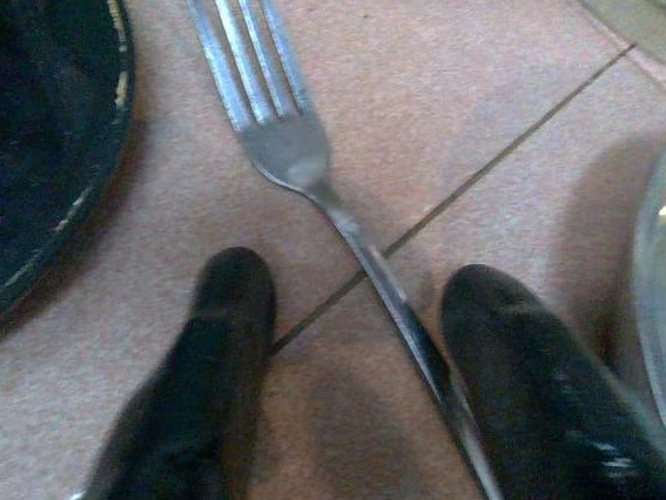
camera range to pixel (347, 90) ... 13.8 centimeters.
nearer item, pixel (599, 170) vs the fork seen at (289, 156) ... The fork seen at (289, 156).
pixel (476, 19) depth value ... 16.2 centimeters.
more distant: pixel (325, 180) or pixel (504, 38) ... Pixel (504, 38).
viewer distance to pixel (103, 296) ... 10.2 centimeters.
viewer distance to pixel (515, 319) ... 7.7 centimeters.
